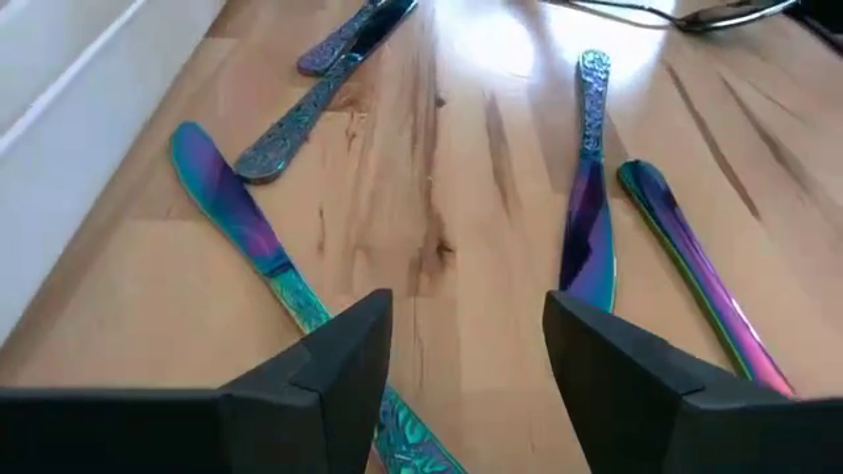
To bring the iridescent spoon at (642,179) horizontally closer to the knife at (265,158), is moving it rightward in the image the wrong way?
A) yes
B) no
A
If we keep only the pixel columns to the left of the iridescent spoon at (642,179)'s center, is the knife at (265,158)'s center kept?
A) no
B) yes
B
